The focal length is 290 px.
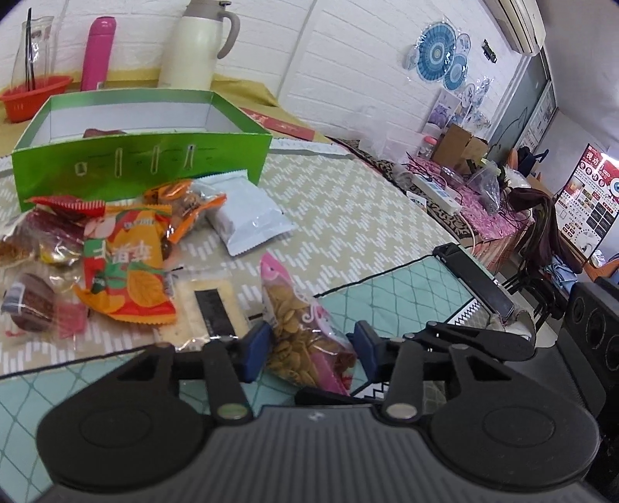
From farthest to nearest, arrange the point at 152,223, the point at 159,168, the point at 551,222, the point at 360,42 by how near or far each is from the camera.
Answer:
the point at 551,222, the point at 360,42, the point at 159,168, the point at 152,223

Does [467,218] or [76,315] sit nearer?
[76,315]

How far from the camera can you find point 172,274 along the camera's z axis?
7.71 inches

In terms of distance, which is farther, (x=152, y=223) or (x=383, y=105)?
(x=383, y=105)

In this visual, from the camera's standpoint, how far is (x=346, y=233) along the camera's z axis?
1.095ft

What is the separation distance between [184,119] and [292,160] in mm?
196

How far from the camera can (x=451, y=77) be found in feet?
3.768

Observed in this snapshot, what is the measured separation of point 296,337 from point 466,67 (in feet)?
5.452

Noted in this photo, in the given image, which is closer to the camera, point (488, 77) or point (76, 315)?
point (76, 315)

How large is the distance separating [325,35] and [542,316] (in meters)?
1.714

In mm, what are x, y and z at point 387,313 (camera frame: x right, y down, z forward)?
(62, 51, 253)

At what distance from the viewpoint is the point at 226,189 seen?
0.259 m

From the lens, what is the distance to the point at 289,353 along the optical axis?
0.457 ft

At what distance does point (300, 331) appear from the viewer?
140 mm

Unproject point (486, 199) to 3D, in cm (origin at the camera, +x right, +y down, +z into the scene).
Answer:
(77.3, -26.8, 115.3)

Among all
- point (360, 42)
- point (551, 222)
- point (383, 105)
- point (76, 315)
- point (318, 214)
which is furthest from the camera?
point (551, 222)

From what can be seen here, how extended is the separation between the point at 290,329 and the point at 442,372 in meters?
0.078

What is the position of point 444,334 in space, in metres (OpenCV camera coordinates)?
(0.089, 0.055, 0.186)

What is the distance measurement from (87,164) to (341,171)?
395mm

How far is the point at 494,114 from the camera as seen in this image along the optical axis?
5.471 ft

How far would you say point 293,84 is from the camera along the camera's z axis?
30.69 inches

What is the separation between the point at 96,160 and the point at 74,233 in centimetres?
7.9

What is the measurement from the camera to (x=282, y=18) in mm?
594
